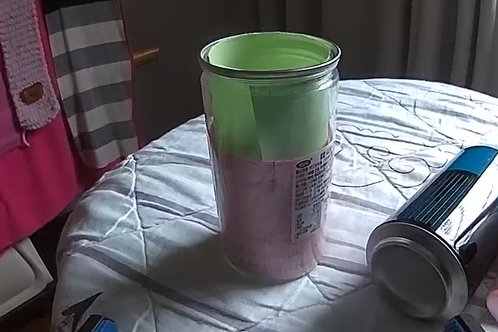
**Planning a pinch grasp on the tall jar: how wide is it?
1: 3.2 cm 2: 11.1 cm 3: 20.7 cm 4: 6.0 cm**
4

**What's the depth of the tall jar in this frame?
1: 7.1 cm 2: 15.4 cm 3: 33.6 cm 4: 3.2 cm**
2

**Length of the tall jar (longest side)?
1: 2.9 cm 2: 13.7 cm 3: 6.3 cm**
2

